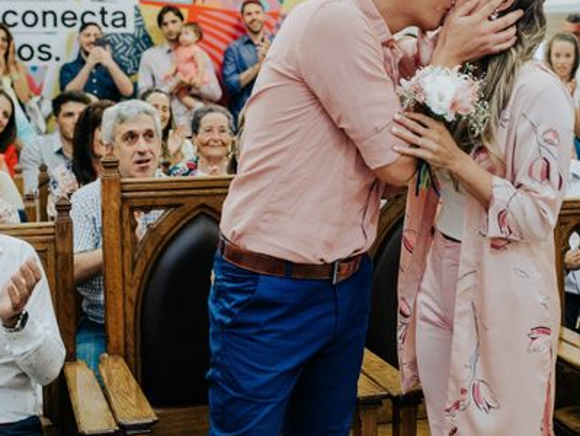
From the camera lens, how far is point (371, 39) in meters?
1.71

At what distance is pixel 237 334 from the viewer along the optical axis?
1.81m

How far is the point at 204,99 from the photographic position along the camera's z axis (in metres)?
7.18

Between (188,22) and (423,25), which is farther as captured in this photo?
(188,22)

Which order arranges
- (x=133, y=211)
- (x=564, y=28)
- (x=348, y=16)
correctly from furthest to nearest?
1. (x=564, y=28)
2. (x=133, y=211)
3. (x=348, y=16)

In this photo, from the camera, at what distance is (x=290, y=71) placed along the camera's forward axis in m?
1.74

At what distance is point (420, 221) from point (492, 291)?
0.26 metres

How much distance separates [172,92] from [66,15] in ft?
3.15

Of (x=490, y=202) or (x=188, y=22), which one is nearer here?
(x=490, y=202)

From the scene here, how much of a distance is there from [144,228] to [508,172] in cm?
132

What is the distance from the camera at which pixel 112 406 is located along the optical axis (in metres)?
2.03

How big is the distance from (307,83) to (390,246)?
989 mm

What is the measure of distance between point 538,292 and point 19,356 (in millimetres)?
1105

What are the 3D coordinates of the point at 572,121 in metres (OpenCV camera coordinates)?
(0.54, -0.18, 1.83)

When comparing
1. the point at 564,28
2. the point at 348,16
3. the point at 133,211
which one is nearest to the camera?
the point at 348,16

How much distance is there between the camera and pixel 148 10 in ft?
23.7

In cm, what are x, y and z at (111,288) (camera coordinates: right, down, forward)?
(-43, 17, 238)

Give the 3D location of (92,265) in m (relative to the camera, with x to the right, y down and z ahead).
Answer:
(-0.54, 0.13, 2.69)

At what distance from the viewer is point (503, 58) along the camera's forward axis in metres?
1.83

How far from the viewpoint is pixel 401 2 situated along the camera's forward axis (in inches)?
70.1

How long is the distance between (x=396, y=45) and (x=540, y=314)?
604mm

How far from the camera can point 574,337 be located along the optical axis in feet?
8.10

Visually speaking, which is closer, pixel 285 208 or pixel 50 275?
pixel 285 208
